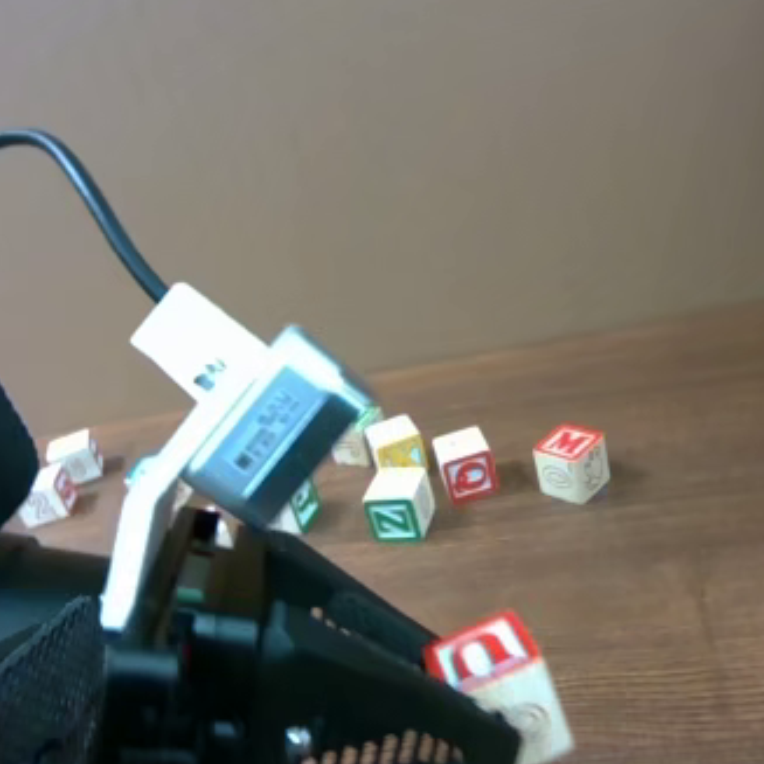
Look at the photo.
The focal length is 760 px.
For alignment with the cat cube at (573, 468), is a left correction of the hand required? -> no
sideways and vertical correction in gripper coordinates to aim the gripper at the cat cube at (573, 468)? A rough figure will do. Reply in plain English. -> Aligning the claw with the cat cube at (573, 468) in the tool frame takes 6 centimeters to the right and 15 centimeters down.
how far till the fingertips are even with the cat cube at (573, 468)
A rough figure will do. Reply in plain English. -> In the gripper's forward direction, the gap from the tips to the cat cube at (573, 468) measures 29 centimeters.
